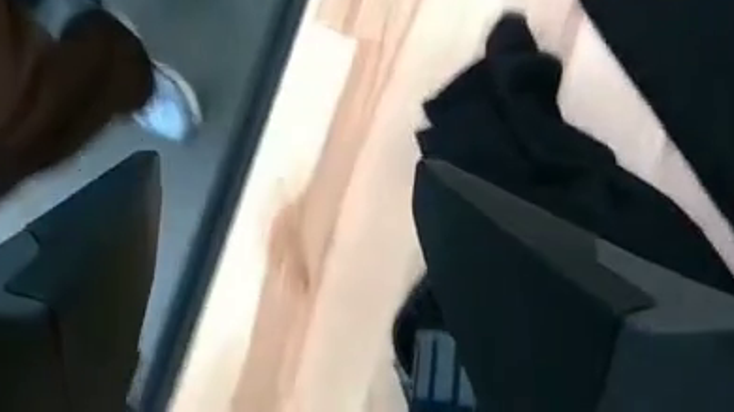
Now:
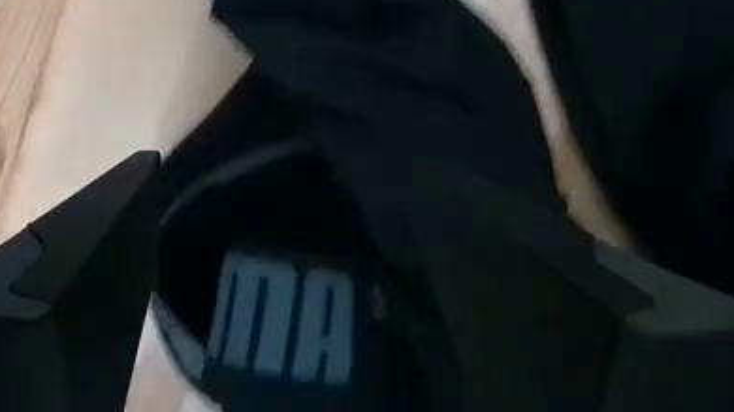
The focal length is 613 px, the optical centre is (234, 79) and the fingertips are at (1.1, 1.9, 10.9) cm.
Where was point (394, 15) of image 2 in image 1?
[553, 175]
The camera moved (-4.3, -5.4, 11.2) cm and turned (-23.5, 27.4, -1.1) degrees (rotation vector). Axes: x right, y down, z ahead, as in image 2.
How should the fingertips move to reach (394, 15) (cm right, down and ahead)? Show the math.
In image 1: (553, 175)
Lens distortion: small
Corrected for the turn = (553, 175) rotated by (23.5, -27.4, 1.1) degrees = (235, -79)
Shift in x = 235 − 394 = -159 px
Pixels from centre = 235 − 234 = 1 px
Depth = (focal length × move right − pixels from centre × move ahead) ÷ shift = (613 × (-4.3) − 1 × 11.2) ÷ (-159) = (-2635.9 − 11.2) ÷ (-159) = -2647.1 ÷ (-159) = 16.6 cm
Right of the camera = (x − centre x) × depth ÷ focal length = (394 − 234) × 16.6 ÷ 613 = 4.3 cm
Down from the camera = (y − centre y) × depth ÷ focal length = (15 − 79) × 16.6 ÷ 613 = -1.7 cm
Offset = (right, down, depth) − fingertips = (4.3, -1.7, 16.6) − (1.1, 1.9, 10.9) = (3.2, -3.6, 5.7) cm
Between the fingers? no
